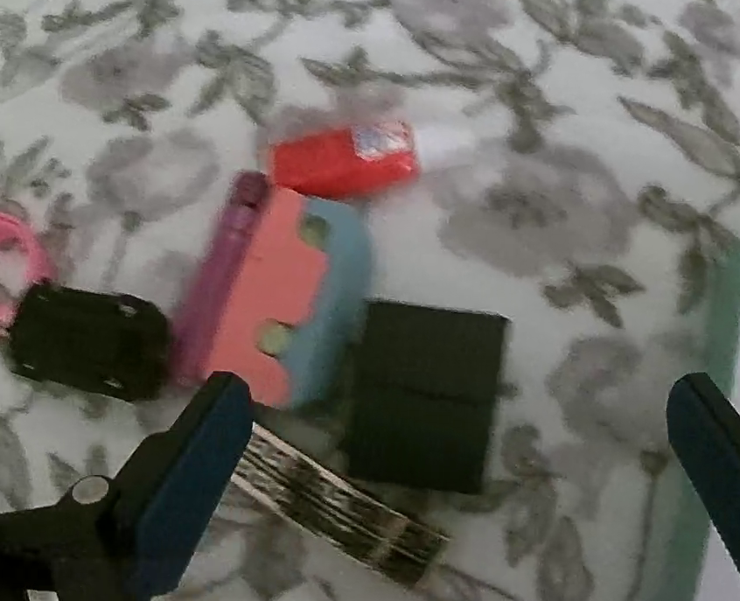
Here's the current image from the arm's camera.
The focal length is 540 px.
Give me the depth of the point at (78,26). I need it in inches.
10.3 inches
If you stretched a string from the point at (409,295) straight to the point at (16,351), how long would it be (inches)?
6.0 inches
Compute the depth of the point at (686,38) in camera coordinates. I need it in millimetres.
204 millimetres
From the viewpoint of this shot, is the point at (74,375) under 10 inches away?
Yes
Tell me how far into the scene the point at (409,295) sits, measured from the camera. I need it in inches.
7.2 inches
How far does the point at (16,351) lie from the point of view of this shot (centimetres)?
17.4 centimetres
